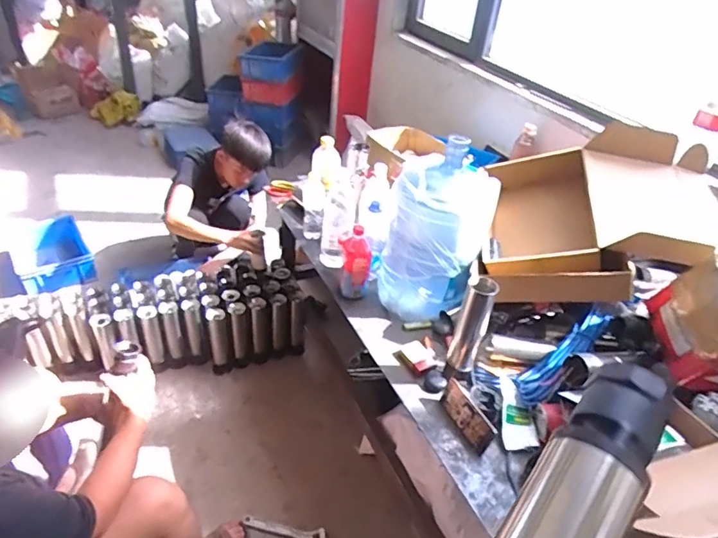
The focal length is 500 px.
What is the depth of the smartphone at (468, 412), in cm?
113.0
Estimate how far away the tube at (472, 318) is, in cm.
117.2
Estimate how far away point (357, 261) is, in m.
1.403
